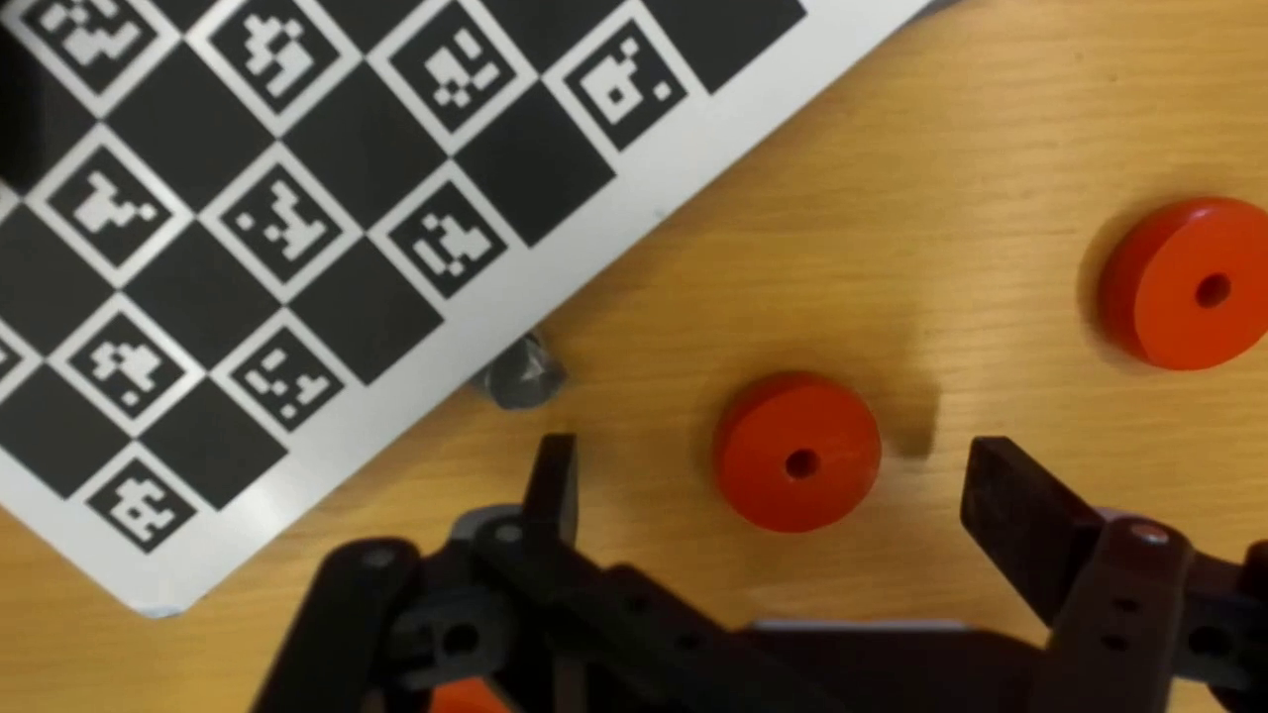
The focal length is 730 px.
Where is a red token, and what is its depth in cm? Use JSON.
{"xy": [793, 447], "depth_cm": 15.7}
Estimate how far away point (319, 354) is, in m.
0.13
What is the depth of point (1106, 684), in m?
0.08
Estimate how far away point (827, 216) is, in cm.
15.1
